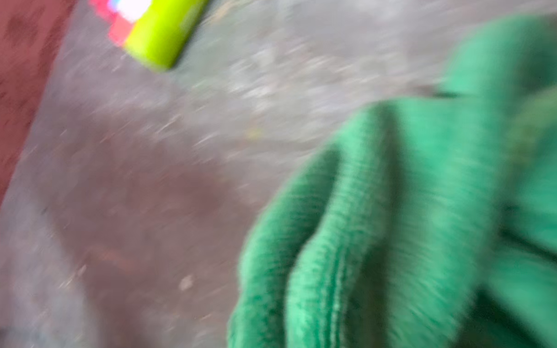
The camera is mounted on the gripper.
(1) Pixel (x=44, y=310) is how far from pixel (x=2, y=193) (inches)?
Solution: roughly 14.7 in
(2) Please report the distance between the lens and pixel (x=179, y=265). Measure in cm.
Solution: roughly 18.1 cm
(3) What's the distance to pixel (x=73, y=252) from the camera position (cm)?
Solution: roughly 29.1 cm
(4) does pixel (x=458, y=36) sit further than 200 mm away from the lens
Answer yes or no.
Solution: no
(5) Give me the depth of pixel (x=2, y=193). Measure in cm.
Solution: roughly 58.1 cm
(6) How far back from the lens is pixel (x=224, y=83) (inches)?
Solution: roughly 7.8 in
